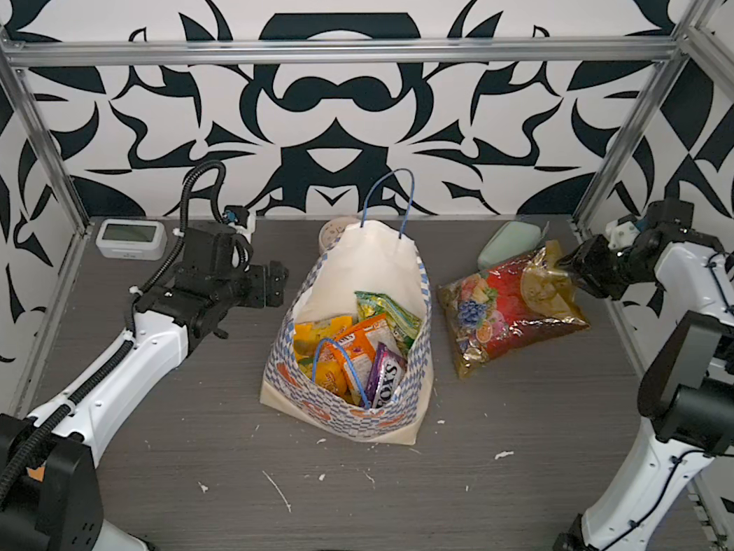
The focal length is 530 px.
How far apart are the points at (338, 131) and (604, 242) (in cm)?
54.3
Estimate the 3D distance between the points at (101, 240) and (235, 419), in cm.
49.9
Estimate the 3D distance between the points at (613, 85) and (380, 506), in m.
0.884
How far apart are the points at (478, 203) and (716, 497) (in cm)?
71.3
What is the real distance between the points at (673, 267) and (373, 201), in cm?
67.5
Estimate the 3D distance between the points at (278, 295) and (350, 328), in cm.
19.7
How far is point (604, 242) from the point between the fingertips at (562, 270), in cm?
10.7
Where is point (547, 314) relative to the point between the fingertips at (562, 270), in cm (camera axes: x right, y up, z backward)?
-5.3, -7.5, 5.8
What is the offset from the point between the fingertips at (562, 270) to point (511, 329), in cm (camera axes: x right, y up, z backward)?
-11.0, -10.2, 4.7
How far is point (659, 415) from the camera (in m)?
0.558
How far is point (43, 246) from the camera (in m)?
1.127
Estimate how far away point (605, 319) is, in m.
1.068
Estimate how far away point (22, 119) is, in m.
1.034
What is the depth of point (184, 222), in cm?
65.0
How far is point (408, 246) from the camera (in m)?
0.858
